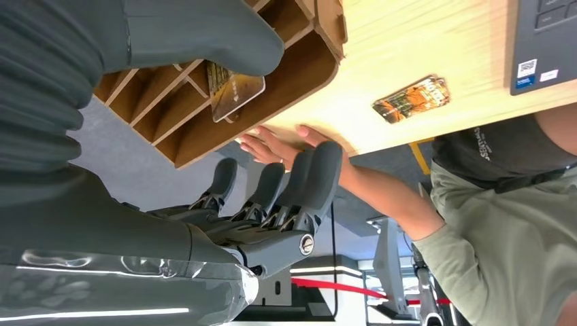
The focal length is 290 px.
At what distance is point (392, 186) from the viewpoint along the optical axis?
0.563 meters

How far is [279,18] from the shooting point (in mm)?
182

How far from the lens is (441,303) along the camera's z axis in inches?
53.26

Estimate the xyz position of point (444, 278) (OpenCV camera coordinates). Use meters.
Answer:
(0.343, 0.245, 0.635)

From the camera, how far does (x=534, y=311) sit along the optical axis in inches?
21.88

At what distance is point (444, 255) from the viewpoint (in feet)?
2.046

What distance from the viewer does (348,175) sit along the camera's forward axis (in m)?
0.524

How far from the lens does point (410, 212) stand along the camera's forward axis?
0.586m

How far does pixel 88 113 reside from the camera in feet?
4.864
